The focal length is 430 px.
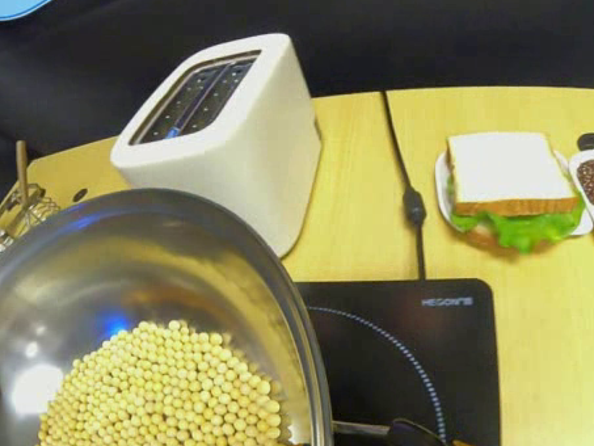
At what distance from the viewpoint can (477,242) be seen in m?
0.333

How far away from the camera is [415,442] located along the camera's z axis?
0.343 feet

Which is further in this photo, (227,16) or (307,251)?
(227,16)

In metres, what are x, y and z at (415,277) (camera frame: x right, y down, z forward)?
(0.100, 0.052, 0.345)

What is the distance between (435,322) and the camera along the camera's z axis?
25.9 centimetres

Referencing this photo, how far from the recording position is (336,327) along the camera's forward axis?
0.279m

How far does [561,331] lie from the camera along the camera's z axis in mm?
263

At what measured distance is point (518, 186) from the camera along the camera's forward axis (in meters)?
0.312

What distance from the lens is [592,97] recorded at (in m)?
0.452

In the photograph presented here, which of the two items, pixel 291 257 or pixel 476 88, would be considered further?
pixel 476 88

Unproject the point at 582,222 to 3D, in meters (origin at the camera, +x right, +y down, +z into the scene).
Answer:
(0.250, -0.007, 0.312)

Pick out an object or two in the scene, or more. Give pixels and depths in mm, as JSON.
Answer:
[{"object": "white toaster", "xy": [222, 133], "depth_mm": 294}, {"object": "sandwich", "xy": [509, 185], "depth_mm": 317}, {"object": "induction cooktop", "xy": [412, 341], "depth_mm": 254}]

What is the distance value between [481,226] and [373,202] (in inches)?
5.01

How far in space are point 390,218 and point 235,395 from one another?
10.49 inches

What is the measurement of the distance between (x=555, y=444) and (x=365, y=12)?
2.149ft

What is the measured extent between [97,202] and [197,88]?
0.203 metres

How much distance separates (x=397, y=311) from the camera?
274 mm

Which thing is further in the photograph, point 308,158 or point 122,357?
point 308,158
